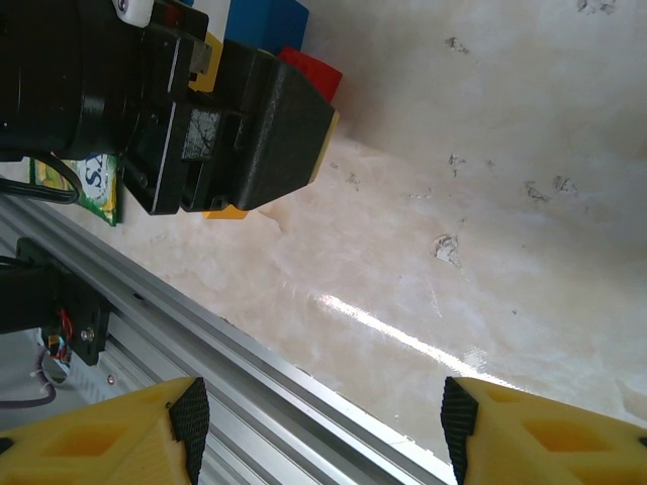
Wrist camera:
<question>A curtain drawn across the picture starting from the right side would cover which first, the smaller green packet at column 97, row 171 or the studded blue brick at column 268, row 25?</question>
<answer>the studded blue brick</answer>
<question>Which vertical line of a 3x3 composition grid lies farther from the smaller green packet at column 97, row 171: right or left?</question>
<answer>right</answer>
